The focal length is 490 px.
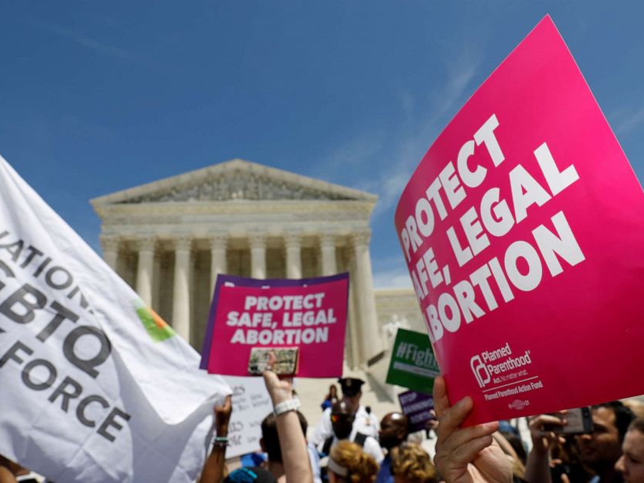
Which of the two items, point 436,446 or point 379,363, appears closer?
point 436,446

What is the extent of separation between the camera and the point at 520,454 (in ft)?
17.1

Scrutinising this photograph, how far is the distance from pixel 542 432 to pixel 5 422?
3.65 metres

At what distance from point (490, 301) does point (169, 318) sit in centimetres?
3882

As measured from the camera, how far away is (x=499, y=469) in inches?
77.1

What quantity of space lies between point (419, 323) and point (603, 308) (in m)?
46.6

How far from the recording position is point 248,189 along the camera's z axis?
126 ft

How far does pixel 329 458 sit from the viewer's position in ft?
14.5

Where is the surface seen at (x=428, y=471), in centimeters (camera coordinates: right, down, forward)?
(82, 177, 376)

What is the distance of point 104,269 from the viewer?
156 inches

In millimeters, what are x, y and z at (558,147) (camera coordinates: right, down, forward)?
(689, -272, 1419)

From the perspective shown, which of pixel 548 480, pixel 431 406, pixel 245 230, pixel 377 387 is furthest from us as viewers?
pixel 245 230

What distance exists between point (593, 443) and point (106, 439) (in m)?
3.80

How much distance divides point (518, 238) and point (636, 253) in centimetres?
43

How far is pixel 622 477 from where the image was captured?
372 centimetres

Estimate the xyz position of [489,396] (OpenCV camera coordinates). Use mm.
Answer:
(581, 540, 1703)

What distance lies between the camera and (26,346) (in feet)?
11.0

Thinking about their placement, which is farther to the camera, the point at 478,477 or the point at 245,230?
the point at 245,230

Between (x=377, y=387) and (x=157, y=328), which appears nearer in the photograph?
(x=157, y=328)

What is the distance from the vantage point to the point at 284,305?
18.5 feet

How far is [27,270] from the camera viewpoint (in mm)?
3620

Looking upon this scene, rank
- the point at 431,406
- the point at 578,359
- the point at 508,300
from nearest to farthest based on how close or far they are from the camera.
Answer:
the point at 578,359, the point at 508,300, the point at 431,406

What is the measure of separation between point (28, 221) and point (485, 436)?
3511 mm
